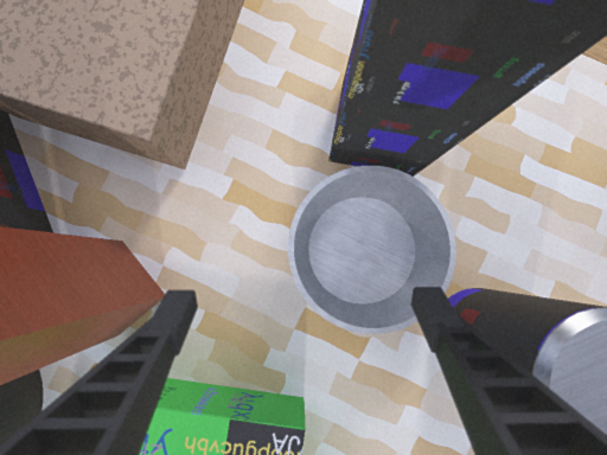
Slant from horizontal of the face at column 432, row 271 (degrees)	74
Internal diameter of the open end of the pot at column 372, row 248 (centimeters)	10
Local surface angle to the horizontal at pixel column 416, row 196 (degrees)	79
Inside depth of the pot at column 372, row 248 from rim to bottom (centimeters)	4
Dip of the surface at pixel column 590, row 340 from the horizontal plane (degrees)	0
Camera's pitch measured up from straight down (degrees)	5
